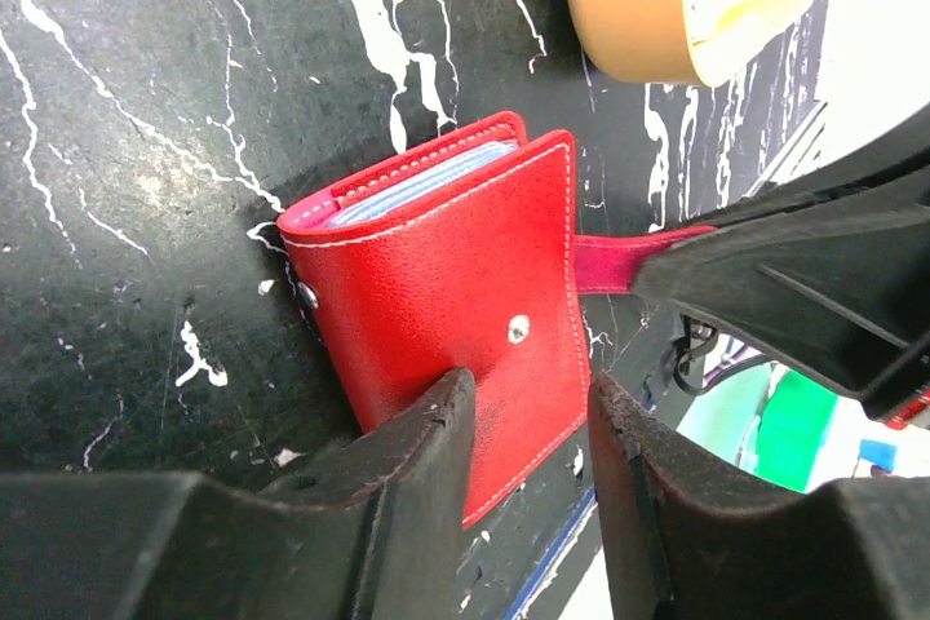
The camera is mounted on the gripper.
Suppose a grasp at the current spot misses the pale whitish strip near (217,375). Seen from the camera, which side of the empty grasp is the pale whitish strip on, left or right? -> left
If we cropped this photo down to only its right half, would the pale whitish strip still be in it? -> no
